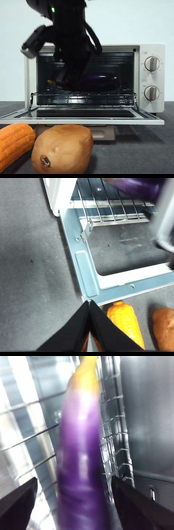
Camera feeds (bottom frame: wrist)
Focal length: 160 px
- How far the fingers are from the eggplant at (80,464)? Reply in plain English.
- Measured from the fingertips, the eggplant at (80,464) is 3 centimetres away.
